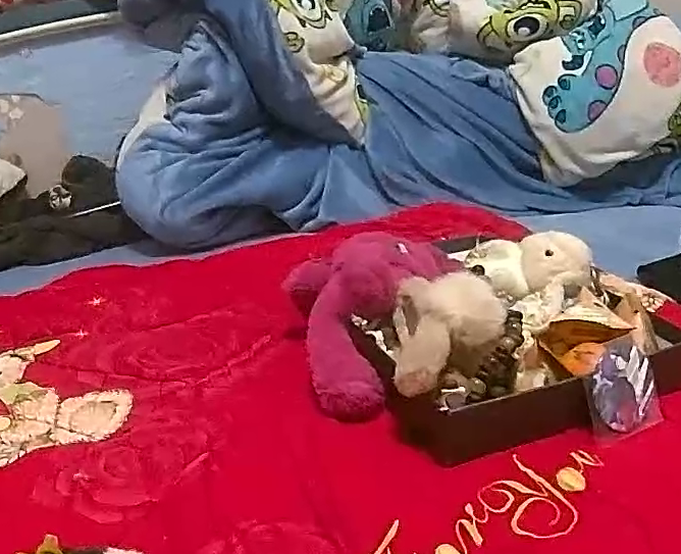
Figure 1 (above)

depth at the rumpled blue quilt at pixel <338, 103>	100.2 cm
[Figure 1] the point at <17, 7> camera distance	121.4 cm
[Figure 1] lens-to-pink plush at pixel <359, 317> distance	43.2 cm
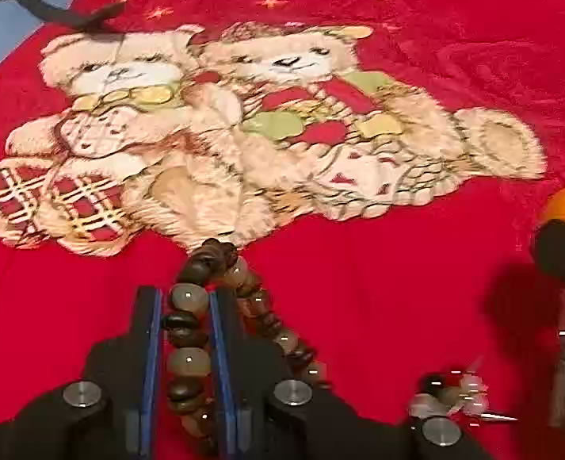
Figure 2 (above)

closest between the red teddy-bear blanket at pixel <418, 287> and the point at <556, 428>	the point at <556, 428>
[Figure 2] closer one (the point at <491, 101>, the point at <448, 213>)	the point at <448, 213>
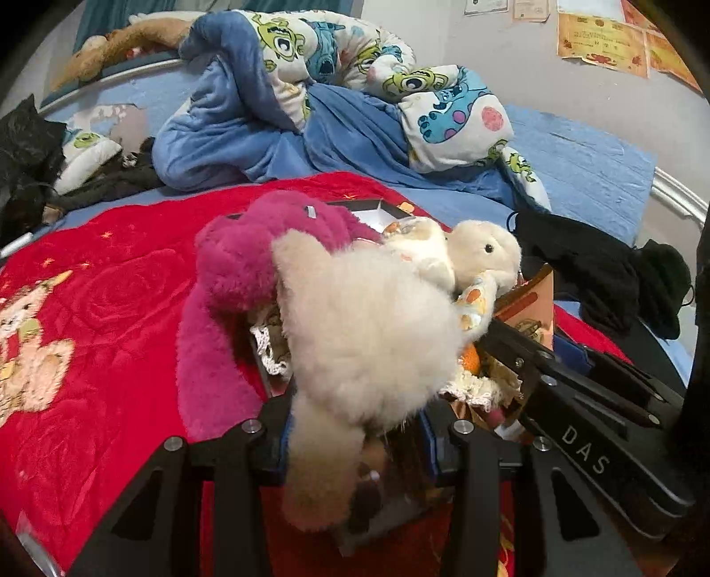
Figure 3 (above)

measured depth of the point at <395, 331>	7.8 cm
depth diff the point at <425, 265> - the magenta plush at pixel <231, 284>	5.1 cm
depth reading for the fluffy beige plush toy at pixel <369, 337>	7.7 cm
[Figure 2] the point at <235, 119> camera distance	28.7 cm
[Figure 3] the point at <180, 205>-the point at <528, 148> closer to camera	the point at <180, 205>
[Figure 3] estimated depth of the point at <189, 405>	10.5 cm
